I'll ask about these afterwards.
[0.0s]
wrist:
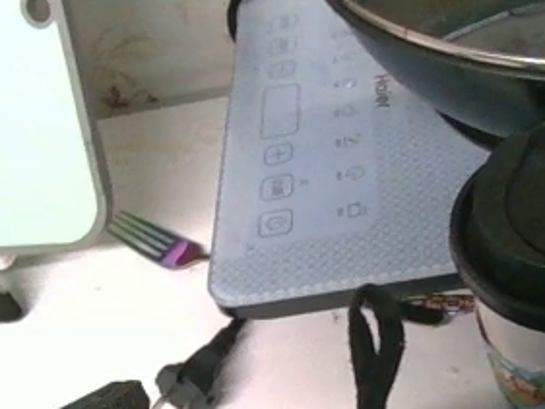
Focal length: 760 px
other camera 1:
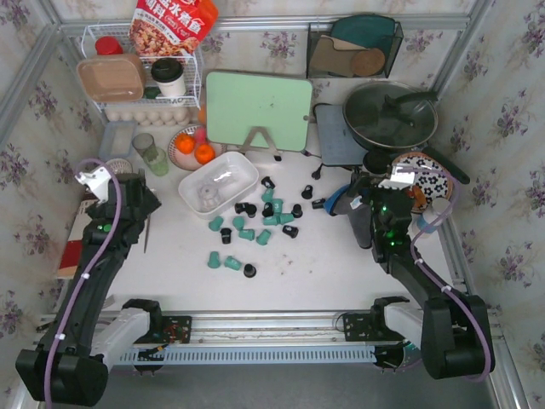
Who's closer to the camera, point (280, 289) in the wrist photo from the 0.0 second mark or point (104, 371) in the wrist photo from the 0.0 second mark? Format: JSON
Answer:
{"estimate": "point (280, 289) in the wrist photo from the 0.0 second mark"}
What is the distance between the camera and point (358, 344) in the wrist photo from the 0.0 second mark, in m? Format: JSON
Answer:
{"estimate_m": 0.234}
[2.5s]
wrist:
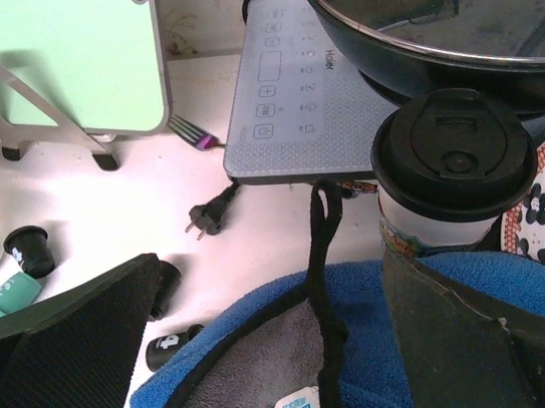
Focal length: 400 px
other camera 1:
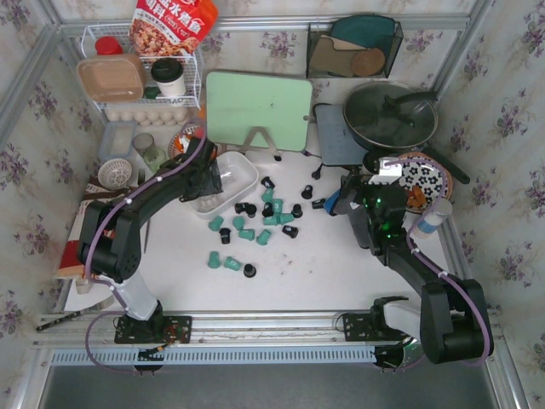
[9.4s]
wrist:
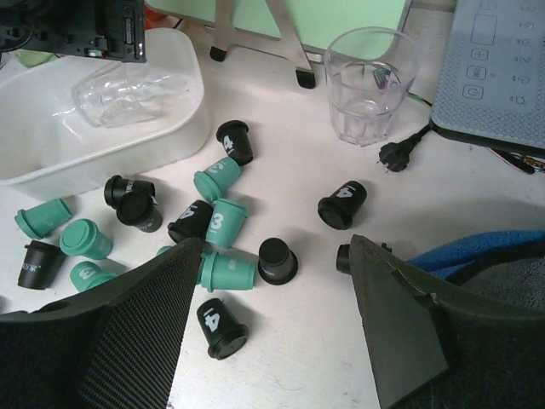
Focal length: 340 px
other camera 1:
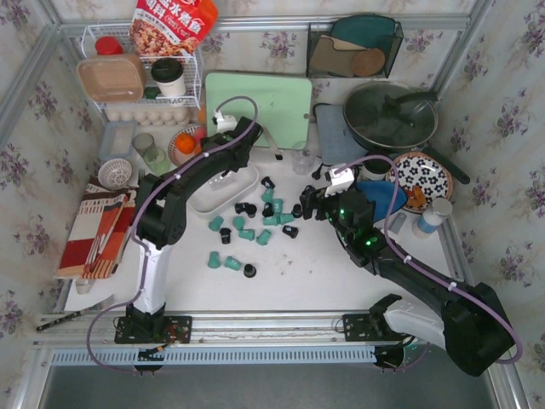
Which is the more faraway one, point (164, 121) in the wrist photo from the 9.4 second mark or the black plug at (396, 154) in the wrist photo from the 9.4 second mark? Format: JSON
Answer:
{"estimate": "point (164, 121) in the wrist photo from the 9.4 second mark"}
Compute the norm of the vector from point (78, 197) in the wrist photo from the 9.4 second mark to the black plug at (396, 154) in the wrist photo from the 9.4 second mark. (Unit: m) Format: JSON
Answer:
{"estimate_m": 0.348}
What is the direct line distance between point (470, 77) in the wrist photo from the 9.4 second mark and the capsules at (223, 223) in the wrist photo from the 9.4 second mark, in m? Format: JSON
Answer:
{"estimate_m": 0.276}
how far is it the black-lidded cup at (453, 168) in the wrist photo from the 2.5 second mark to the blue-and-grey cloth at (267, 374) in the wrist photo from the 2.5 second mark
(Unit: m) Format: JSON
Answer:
{"estimate_m": 0.141}
